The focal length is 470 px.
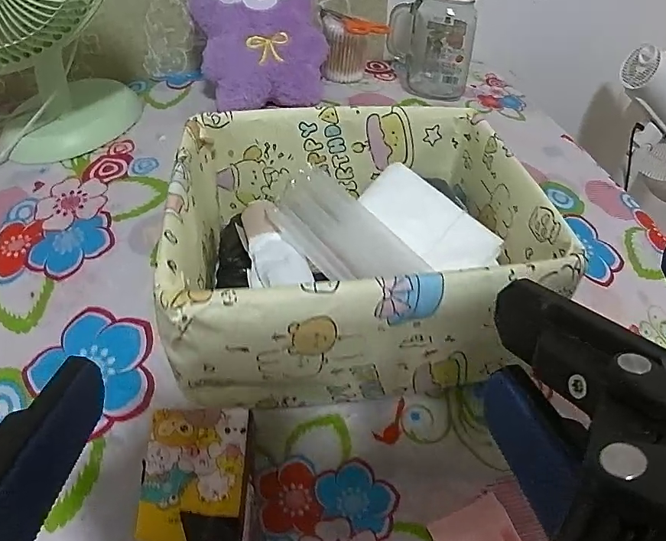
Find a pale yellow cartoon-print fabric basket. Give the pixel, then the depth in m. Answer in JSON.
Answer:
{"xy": [286, 352], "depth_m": 0.190}

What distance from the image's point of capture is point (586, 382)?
0.078 meters

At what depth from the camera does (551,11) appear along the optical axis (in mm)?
613

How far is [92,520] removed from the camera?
18.9 cm

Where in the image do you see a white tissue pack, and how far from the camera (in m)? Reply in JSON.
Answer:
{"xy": [431, 214], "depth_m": 0.262}

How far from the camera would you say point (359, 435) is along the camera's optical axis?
239mm

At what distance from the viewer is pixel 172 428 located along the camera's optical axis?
20.7 centimetres

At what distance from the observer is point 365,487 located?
21.9 centimetres

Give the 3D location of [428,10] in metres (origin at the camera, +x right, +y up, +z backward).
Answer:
(0.112, 0.284, -0.457)

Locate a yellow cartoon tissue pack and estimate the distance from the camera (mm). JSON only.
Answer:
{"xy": [198, 482], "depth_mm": 192}

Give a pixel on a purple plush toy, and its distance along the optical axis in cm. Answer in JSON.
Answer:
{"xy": [259, 19], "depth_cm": 42.6}

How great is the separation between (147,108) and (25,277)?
26.9 centimetres

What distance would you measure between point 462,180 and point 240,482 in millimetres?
235

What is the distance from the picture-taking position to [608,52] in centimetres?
68.8

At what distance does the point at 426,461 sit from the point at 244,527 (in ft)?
0.325

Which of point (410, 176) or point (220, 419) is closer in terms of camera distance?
point (220, 419)

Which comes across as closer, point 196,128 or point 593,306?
point 196,128

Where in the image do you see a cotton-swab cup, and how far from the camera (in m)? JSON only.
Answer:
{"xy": [347, 50], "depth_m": 0.513}

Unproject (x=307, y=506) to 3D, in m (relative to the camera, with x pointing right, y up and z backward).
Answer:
(-0.010, -0.116, -0.210)

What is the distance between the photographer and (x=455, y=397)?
0.258 metres

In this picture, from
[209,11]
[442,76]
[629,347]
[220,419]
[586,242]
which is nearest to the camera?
[629,347]

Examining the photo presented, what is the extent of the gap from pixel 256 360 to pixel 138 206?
226 mm

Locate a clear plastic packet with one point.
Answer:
[347, 229]
